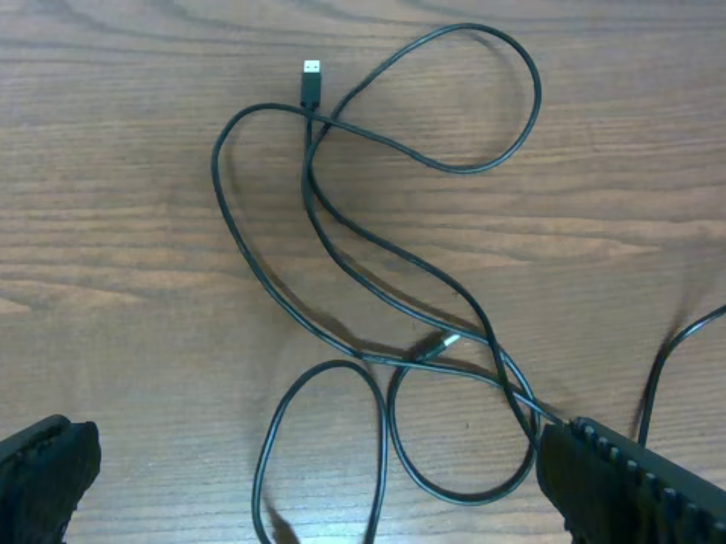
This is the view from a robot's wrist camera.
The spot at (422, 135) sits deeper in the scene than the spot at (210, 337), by 6.2 cm.
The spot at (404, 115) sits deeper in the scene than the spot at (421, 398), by 5.7 cm.
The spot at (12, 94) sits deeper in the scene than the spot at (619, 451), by 26.7 cm.
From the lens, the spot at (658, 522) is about 6.8 cm away.
